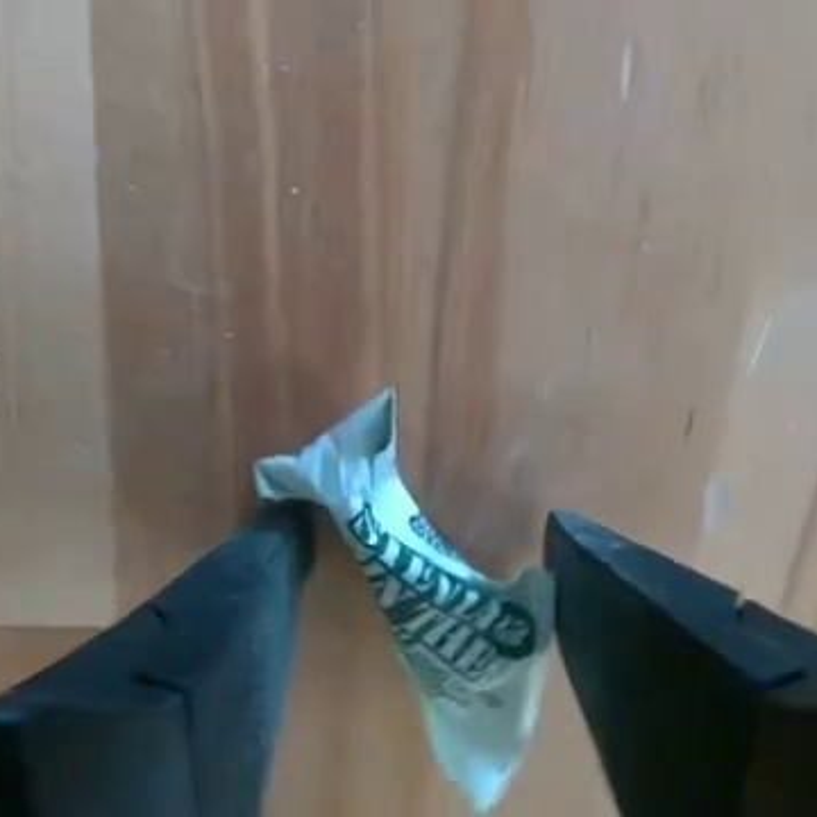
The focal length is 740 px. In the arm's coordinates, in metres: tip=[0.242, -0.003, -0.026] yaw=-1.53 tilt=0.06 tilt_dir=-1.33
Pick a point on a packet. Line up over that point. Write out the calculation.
Packet: at (470, 622)
Spot straight below the gripper: (429, 536)
Gap right in the picture ≈ 0.002 m
Gap up in the picture ≈ 0.000 m
Picture right, in the arm's axes = (cos(yaw), sin(yaw)) = (cos(-1.53), sin(-1.53)) = (0.041, -0.999)
Picture up, in the arm's axes = (-sin(yaw), cos(yaw)) = (0.999, 0.041)
Move = gap right · picture right + gap up · picture up = 0.002 · (0.041, -0.999) + 0.000 · (0.999, 0.041) = (0.000, -0.002) m
New position = tip + move = (0.242, -0.003) + (0.000, -0.002) = (0.242, -0.005) m
Length of the move = √(0.000² + (-0.002)²) = 0.002 m
Lined up before the move (within 0.02 m)? 0.002 < 0.02, so yes
